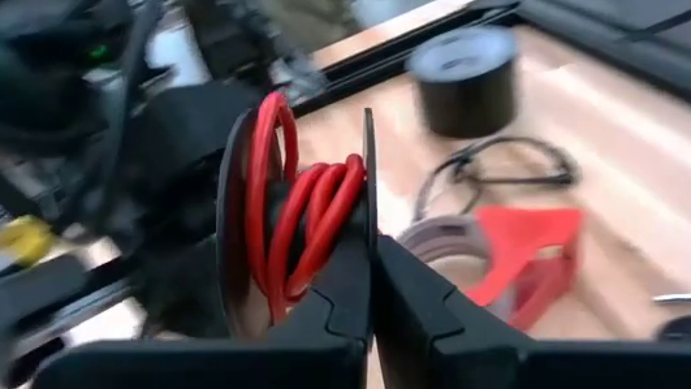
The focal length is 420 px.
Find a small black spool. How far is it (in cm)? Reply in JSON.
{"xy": [462, 63], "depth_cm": 41.4}
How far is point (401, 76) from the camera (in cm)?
57.3
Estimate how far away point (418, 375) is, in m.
0.065
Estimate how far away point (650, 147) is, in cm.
35.3
